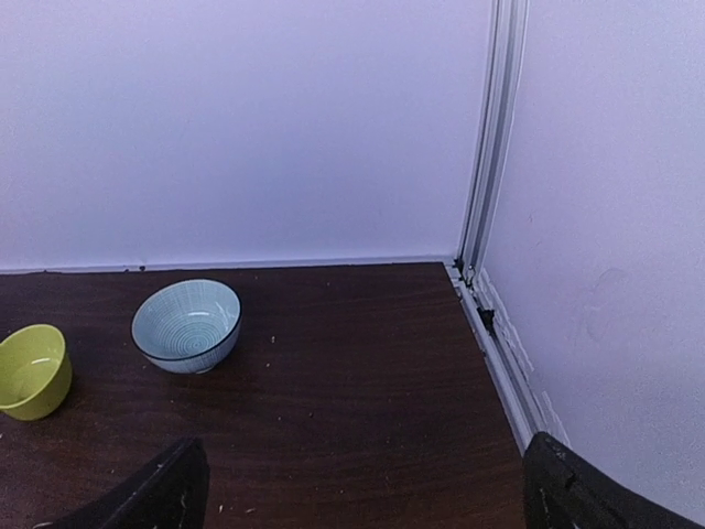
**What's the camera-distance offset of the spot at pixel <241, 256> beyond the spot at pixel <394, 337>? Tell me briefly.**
About 11.9 centimetres.

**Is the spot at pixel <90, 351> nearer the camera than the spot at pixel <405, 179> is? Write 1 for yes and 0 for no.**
1

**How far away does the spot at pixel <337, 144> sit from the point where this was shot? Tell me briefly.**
Somewhere near 43.5 centimetres.

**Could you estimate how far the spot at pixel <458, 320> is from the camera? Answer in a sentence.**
I'd say 41.5 centimetres.

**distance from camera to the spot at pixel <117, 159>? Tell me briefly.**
Roughly 40.9 centimetres.

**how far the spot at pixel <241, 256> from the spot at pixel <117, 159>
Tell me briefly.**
Somewhere around 22.3 centimetres.

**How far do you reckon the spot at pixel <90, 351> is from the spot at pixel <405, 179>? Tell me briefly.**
About 44.1 centimetres apart.

